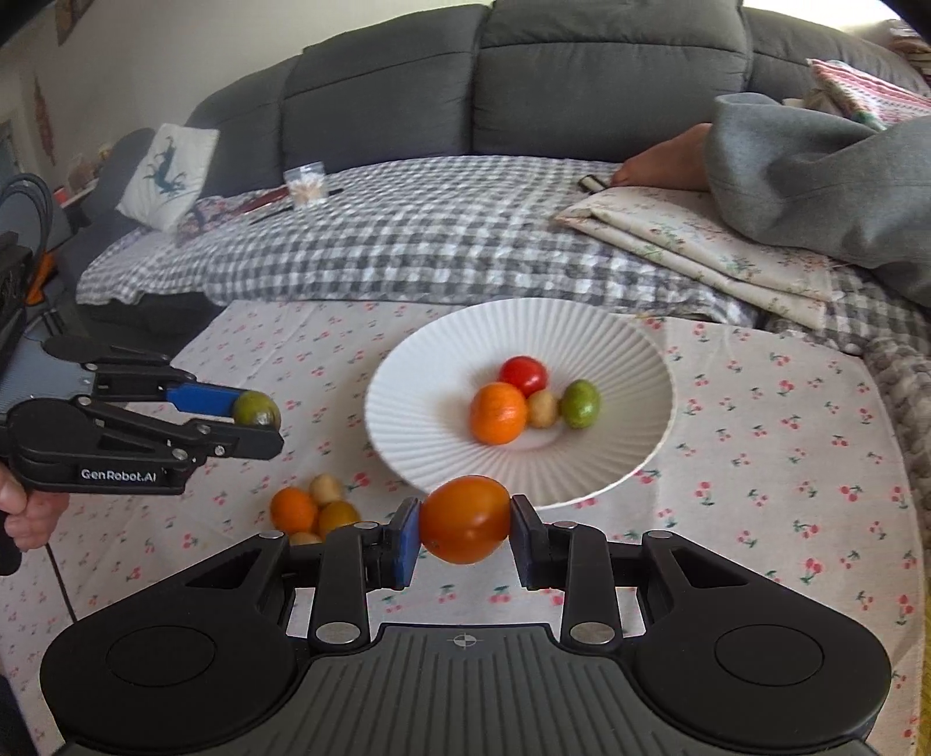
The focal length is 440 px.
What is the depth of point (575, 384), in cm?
29.4
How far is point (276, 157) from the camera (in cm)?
105.1
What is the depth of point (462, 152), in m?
0.880
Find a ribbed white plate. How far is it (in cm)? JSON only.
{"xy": [629, 355], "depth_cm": 31.3}
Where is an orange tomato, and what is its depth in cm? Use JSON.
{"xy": [465, 519], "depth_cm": 12.9}
